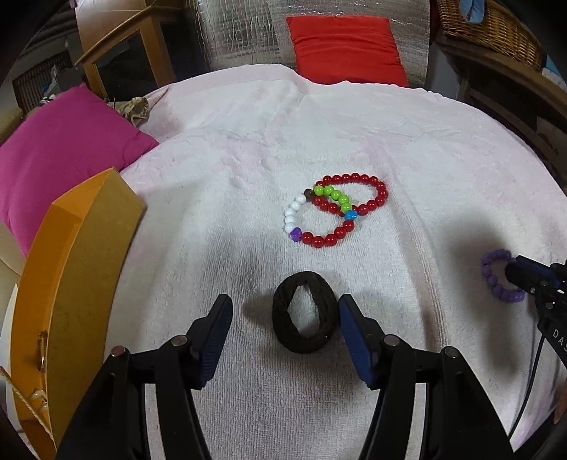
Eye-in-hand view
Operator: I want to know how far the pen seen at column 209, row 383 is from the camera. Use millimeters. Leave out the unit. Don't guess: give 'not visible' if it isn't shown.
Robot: not visible
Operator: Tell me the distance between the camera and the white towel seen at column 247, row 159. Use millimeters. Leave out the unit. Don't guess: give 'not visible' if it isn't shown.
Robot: 236
